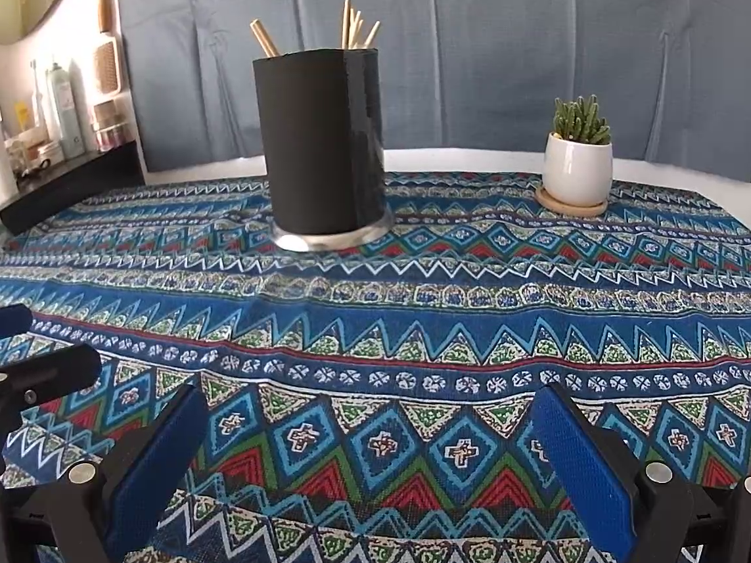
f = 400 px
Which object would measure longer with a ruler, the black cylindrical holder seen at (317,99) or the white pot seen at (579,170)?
the black cylindrical holder
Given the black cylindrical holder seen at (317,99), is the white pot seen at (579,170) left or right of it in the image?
right
